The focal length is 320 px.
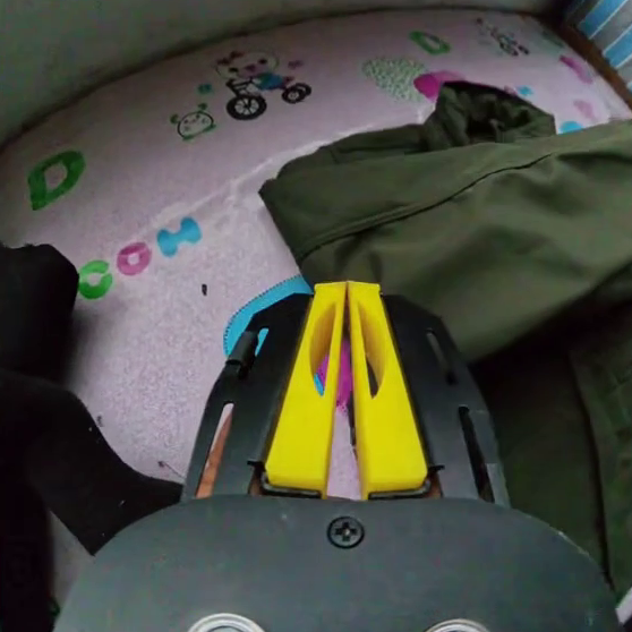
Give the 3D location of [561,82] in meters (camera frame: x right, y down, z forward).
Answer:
(0.667, -0.632, 0.553)

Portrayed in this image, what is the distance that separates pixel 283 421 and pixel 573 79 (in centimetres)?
116.4

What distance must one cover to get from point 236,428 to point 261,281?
279 mm

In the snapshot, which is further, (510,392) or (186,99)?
(186,99)

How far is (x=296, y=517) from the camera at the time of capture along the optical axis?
0.05 meters

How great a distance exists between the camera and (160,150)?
0.38 meters

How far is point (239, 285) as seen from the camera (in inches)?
13.33

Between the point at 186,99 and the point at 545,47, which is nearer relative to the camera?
the point at 186,99

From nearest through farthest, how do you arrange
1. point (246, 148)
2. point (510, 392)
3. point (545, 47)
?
point (510, 392)
point (246, 148)
point (545, 47)

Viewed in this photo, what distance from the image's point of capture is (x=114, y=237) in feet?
1.12

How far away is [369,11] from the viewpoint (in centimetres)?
52.0

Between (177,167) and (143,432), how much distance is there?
32.3 centimetres

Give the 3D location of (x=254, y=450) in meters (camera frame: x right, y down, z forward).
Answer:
(-0.014, 0.031, 0.069)

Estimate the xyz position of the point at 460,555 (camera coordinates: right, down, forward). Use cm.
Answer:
(2.4, 4.3, 4.3)

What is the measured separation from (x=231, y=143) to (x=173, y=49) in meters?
0.29

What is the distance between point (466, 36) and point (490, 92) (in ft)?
1.22

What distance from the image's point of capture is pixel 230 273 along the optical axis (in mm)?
341

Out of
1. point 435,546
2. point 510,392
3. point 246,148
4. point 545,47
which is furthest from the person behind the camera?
point 545,47

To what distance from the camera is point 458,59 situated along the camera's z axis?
498mm

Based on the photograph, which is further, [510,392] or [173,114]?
[173,114]

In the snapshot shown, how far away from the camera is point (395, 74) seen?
0.46 meters

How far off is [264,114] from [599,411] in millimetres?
616

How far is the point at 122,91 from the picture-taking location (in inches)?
15.77
